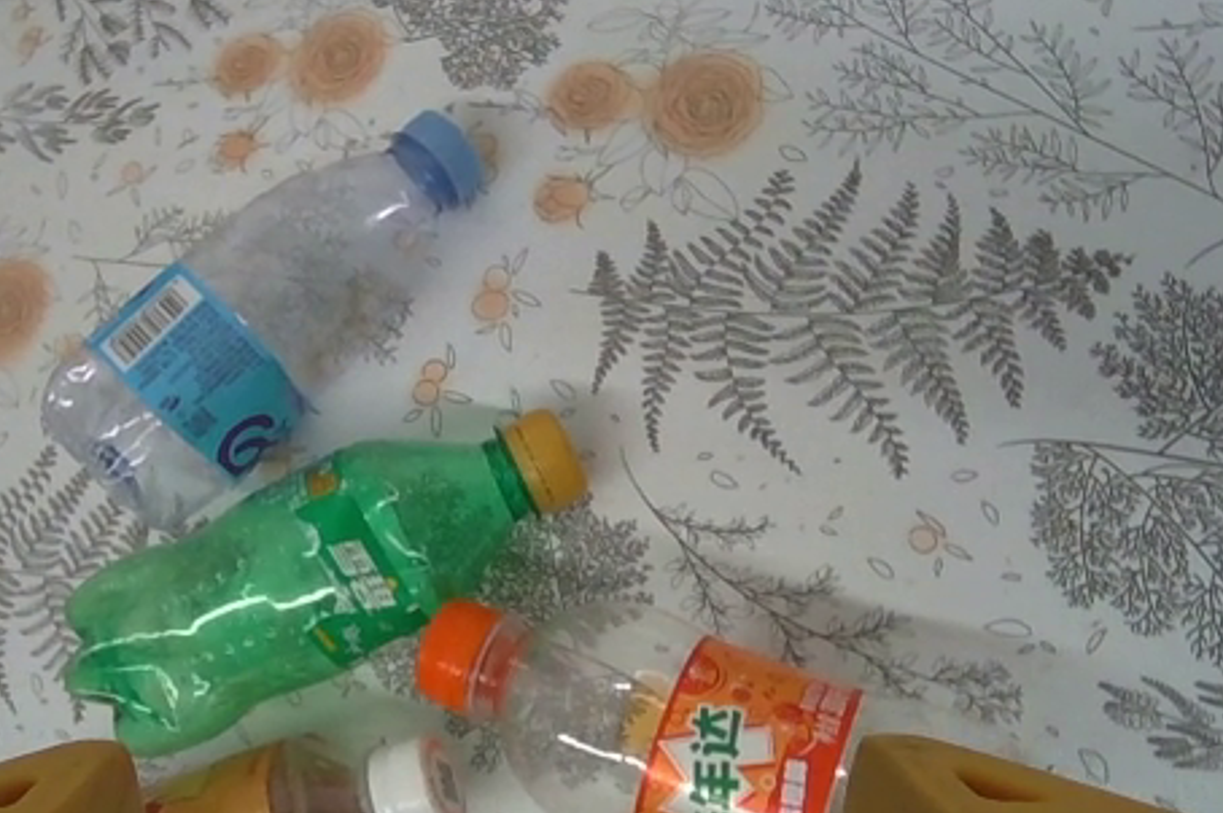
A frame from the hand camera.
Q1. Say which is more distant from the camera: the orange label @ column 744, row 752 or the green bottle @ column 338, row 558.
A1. green bottle

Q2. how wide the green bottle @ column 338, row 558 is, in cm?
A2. 5.6

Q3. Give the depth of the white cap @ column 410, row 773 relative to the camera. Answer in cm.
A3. 28.8

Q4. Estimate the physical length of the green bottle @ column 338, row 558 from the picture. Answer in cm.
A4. 15.9

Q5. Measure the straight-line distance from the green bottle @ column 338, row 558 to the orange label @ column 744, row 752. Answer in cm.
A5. 12.0

